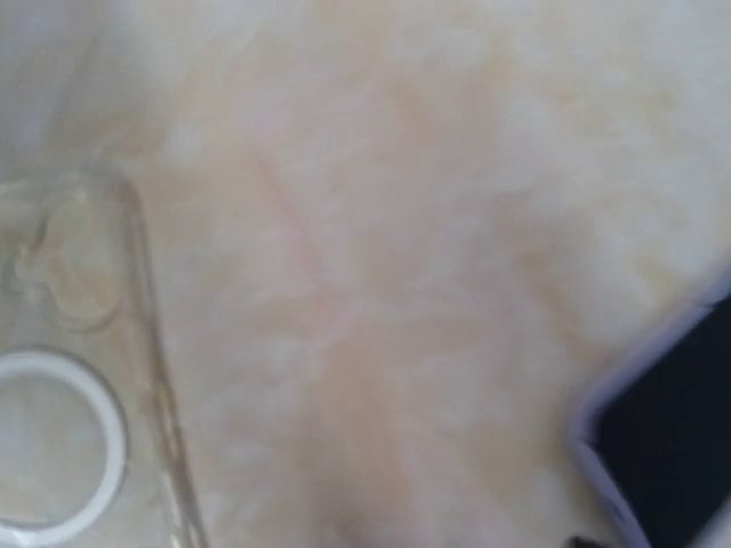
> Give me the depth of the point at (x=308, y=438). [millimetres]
173 mm
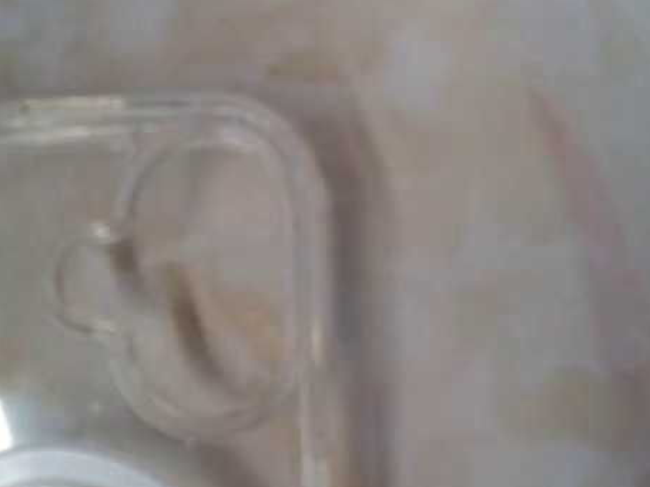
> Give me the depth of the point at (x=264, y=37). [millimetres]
131 mm
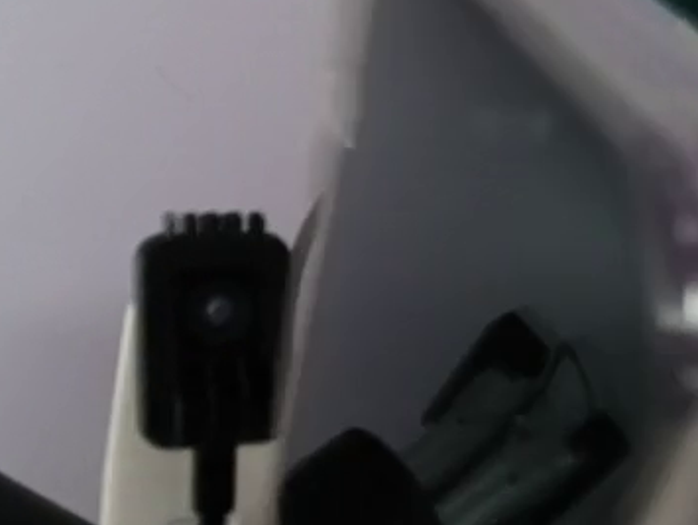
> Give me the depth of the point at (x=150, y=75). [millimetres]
728 mm
